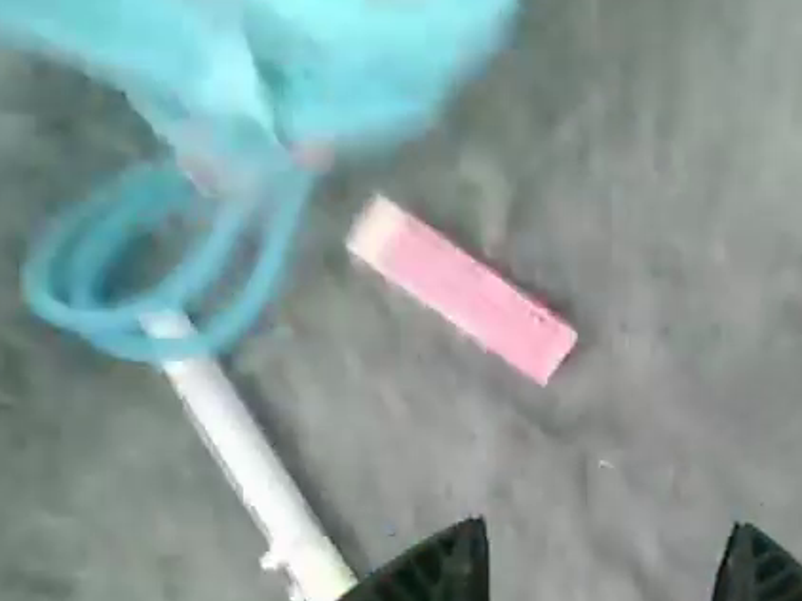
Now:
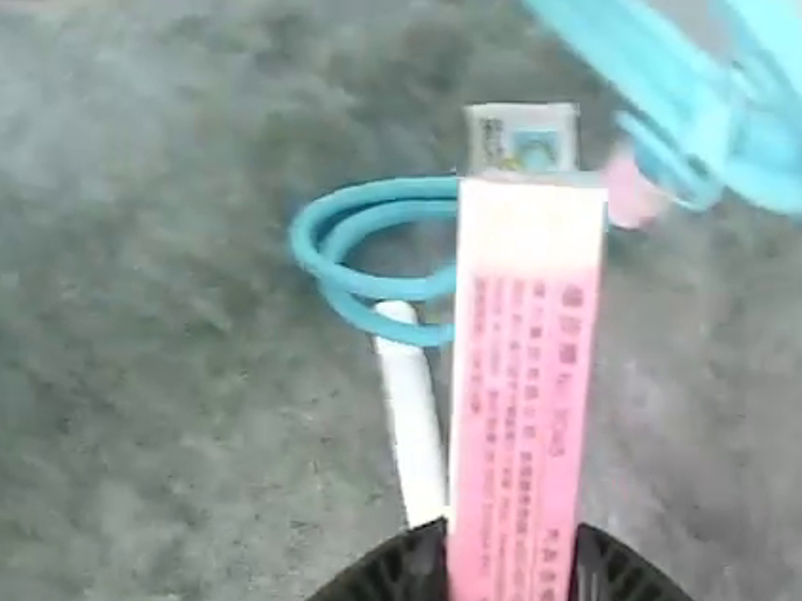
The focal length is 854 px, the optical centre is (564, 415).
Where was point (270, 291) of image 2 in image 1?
[33, 347]
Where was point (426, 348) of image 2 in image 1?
[214, 354]
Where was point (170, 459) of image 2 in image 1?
[15, 541]
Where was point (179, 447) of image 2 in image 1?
[15, 528]
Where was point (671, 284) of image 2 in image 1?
[451, 192]
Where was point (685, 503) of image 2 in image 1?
[546, 419]
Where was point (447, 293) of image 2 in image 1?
[209, 289]
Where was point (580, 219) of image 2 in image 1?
moved
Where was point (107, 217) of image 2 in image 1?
out of view
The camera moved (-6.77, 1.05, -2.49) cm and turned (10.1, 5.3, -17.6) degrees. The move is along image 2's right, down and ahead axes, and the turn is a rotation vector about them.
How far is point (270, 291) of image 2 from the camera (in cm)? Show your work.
Match in image 1: (33, 347)
Lens distortion: small
Without the rotation = (33, 347) rotated by (-10.1, -5.3, 17.6) degrees = (-47, 318)
Parallax in x = -47 - 270 = -317 px
Pixels from centre = -47 - 564 = -611 px
Depth = (focal length * move right - pixels from centre * move ahead) / parallax = (854 * (-6.77) - (-611) * (-2.49)) / (-317) = (-5781.58 - 1521.39) / (-317) = -7302.97 / (-317) = 23.0 cm
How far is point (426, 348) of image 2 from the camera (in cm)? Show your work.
Match in image 1: (214, 354)
Lens distortion: small
Without the rotation = (214, 354) rotated by (-10.1, -5.3, 17.6) degrees = (136, 384)
Parallax in x = 136 - 426 = -290 px
Pixels from centre = 136 - 564 = -428 px
Depth = (focal length * move right - pixels from centre * move ahead) / parallax = (854 * (-6.77) - (-428) * (-2.49)) / (-290) = (-5781.58 - 1065.72) / (-290) = -6847.3 / (-290) = 23.6 cm
